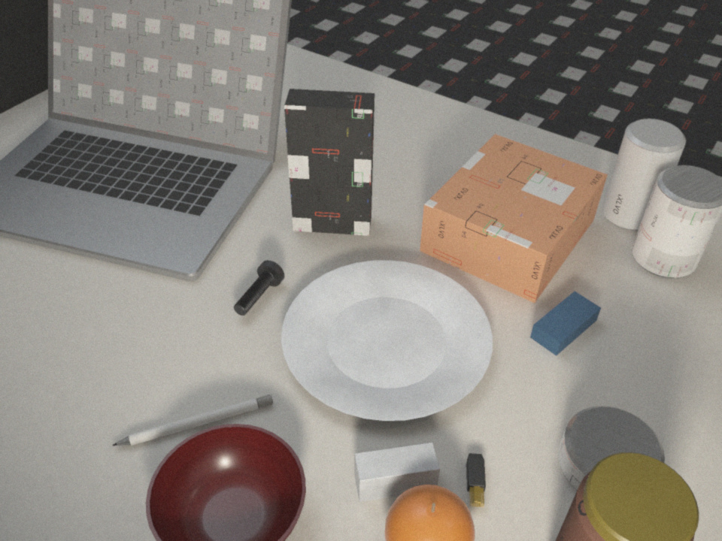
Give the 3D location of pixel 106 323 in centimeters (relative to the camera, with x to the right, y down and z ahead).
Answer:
(-27.1, 5.6, 76.5)

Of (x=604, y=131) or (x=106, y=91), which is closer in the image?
(x=106, y=91)

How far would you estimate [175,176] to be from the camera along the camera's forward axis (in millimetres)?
930

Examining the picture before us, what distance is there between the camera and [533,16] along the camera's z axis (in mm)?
3303

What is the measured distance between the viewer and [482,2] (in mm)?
3402

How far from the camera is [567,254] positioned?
2.748ft

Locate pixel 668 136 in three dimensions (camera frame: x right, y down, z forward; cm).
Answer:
(34.8, -15.2, 81.4)

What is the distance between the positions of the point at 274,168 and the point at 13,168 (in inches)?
13.36

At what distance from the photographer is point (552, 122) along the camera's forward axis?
266.0 cm

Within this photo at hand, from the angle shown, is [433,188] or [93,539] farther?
[433,188]

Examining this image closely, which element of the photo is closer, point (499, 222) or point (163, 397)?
point (163, 397)

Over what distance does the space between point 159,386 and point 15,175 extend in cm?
40.9

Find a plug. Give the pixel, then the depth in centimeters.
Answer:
(475, 479), 62.3 centimeters

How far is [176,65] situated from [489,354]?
0.568 m

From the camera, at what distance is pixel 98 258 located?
0.831m

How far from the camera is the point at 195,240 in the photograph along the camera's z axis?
84.3cm

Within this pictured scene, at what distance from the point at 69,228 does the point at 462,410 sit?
0.510 metres

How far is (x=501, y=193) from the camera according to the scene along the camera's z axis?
0.816 meters

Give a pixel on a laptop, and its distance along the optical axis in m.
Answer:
[150,130], 0.992 m
